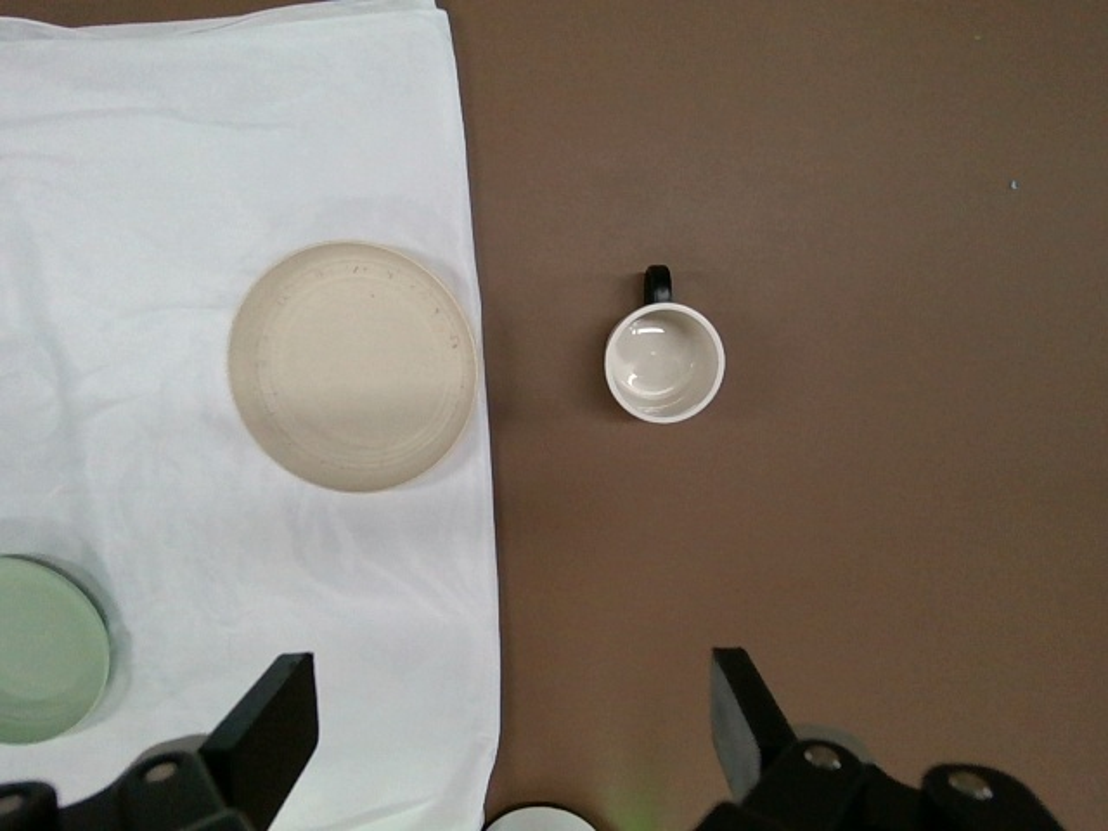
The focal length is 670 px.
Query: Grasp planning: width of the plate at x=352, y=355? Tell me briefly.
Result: 22.3 centimeters
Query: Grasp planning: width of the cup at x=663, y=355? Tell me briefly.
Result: 10.7 centimeters
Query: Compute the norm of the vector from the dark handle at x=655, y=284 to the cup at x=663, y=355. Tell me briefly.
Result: Around 7.1 centimeters, point to point.
